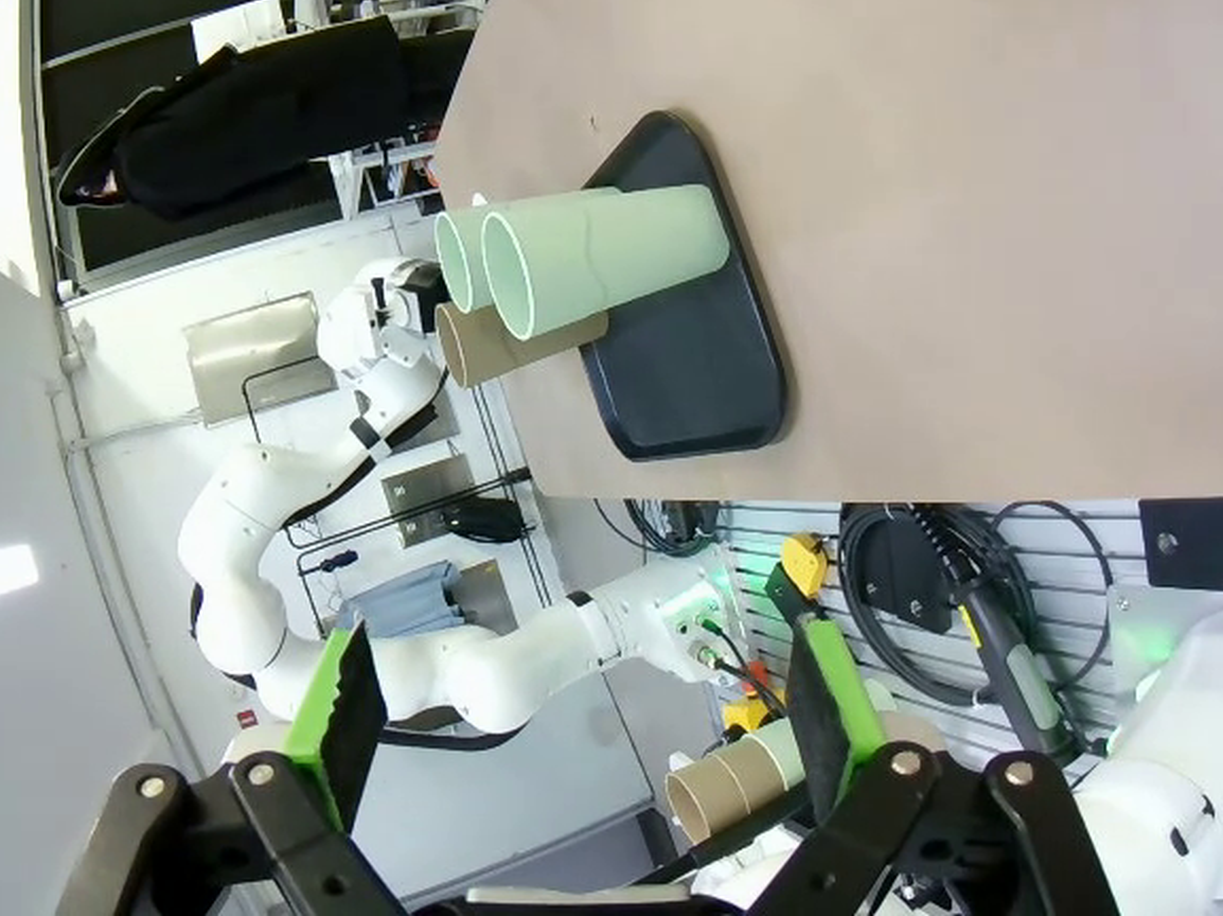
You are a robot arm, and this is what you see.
Input: Wider than 3 cm? I mean the cup at 560,259.
A: No
B: Yes
Output: B
Input: How far does the cup at 560,259 extend at its longest?
A: 34.4 cm
B: 70.1 cm
C: 16.9 cm
D: 142.6 cm
Output: C
